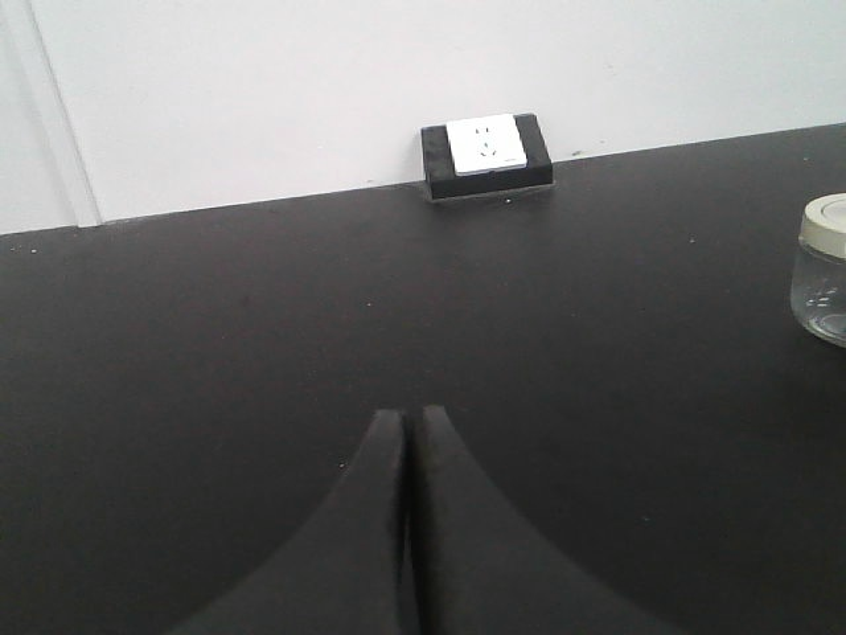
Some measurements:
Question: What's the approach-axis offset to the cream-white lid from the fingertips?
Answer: Around 0.273 metres to go.

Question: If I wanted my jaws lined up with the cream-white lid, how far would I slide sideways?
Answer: Close to 0.252 metres right.

